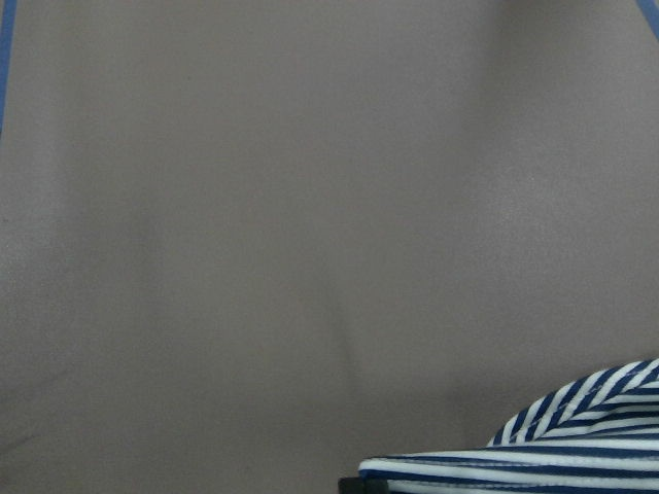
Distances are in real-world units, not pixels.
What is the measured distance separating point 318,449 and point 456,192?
0.469ft

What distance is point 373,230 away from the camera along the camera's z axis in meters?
0.25

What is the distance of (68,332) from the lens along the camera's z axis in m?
0.24

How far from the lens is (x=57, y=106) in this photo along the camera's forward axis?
11.53 inches

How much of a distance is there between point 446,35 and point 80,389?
28.0cm

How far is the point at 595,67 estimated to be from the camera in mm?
272

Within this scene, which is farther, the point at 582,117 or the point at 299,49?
the point at 299,49

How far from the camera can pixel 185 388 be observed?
22.6 cm

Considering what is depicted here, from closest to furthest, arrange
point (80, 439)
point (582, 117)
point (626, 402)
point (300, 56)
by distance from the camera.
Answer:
1. point (626, 402)
2. point (80, 439)
3. point (582, 117)
4. point (300, 56)

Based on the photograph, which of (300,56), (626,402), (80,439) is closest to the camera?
(626,402)

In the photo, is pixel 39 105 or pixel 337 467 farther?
pixel 39 105

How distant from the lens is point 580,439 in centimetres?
17.8

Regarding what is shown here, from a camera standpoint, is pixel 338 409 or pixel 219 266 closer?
pixel 338 409

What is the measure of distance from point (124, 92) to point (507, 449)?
281 mm

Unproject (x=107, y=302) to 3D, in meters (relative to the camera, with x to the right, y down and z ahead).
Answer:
(-0.114, 0.027, 0.245)

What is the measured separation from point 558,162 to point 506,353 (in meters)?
0.11

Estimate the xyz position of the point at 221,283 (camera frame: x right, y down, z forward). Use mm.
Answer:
(-55, 17, 244)

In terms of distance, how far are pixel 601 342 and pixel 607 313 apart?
0.01 m

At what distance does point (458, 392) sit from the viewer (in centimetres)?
21.5

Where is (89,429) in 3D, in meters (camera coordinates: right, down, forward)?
(-0.112, 0.084, 0.223)

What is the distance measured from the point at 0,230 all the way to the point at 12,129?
0.222 feet

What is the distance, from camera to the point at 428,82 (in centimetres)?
27.8

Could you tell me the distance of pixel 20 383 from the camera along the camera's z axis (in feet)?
0.77
